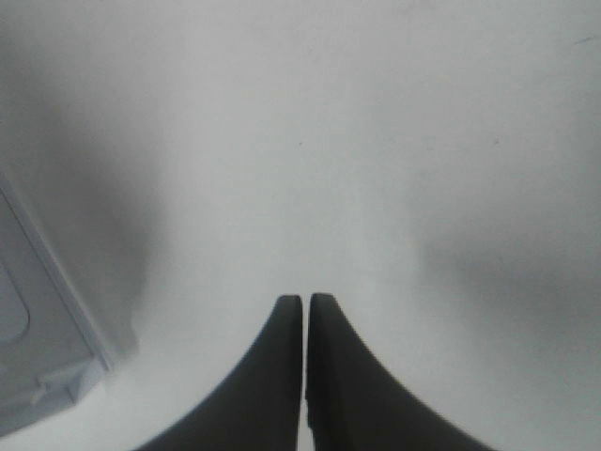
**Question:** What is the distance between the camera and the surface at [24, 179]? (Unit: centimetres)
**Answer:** It's 29.0 centimetres away.

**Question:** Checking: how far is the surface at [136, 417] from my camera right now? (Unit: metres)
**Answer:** About 0.247 metres.

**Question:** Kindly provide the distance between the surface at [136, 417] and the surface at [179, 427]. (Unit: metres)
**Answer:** Estimated: 0.211 metres.

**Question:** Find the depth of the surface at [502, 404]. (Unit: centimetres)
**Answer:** It's 17.2 centimetres away.

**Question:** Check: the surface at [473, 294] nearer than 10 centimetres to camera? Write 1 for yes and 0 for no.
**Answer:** 0

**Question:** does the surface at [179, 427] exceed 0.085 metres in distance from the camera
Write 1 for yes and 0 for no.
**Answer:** 0

